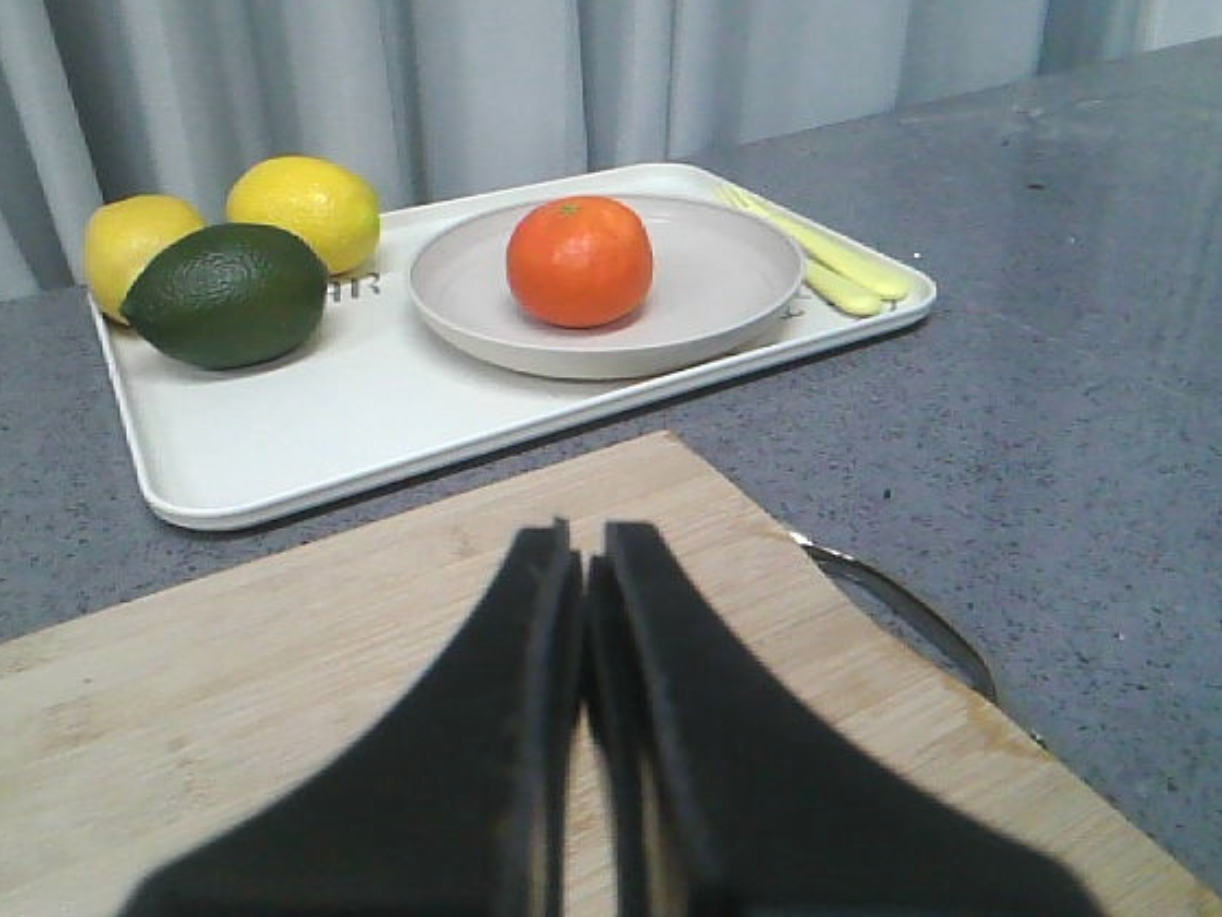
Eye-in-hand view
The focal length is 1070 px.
(1) How much is the width of the orange? Tell me briefly.
Solution: Measured across, the orange comes to 67 mm.
(2) Distance, the plate near [725, 282] to the orange near [579, 263]? Tell me briefly.
Solution: The real-world distance between the plate near [725, 282] and the orange near [579, 263] is approximately 109 mm.
(3) Distance of the tray near [376, 405] from the lens? Tell me briefly.
Solution: In this image, the depth of the tray near [376, 405] is roughly 455 mm.
